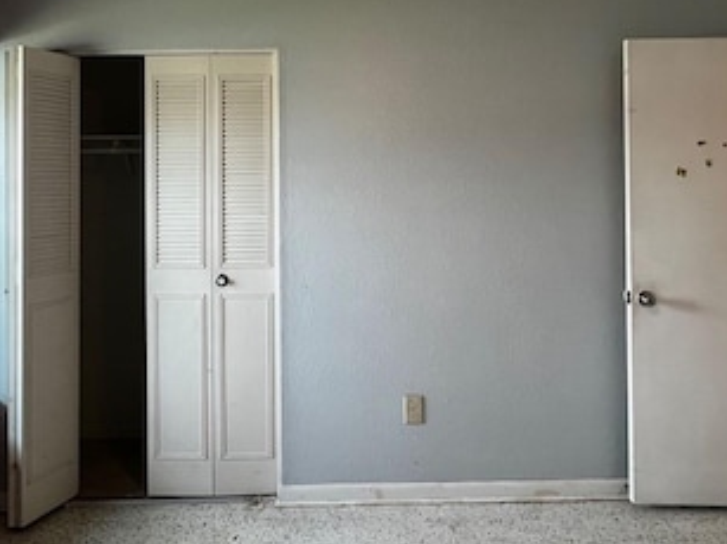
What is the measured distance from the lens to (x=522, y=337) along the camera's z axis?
2725mm

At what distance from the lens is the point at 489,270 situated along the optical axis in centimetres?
267

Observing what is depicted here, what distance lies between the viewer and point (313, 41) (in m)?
2.48

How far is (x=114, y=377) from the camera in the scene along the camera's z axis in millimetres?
3355

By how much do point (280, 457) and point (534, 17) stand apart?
2.23 meters

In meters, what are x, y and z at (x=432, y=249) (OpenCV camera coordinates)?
(0.30, -0.12, 2.65)

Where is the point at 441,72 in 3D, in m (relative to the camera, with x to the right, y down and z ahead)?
(0.34, -0.90, 2.53)

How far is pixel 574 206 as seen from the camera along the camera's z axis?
8.69 feet

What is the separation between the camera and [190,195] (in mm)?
2625

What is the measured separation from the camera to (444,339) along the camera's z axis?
2709 mm

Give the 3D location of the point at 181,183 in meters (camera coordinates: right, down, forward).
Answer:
(-0.83, -0.42, 2.62)

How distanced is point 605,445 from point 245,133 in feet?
6.85

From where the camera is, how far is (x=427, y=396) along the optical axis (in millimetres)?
2741

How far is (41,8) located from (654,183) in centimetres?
274

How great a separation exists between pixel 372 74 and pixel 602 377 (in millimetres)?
1659

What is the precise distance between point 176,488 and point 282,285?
102cm

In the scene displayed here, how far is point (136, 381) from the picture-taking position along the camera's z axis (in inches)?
133

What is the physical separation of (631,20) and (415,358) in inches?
69.4
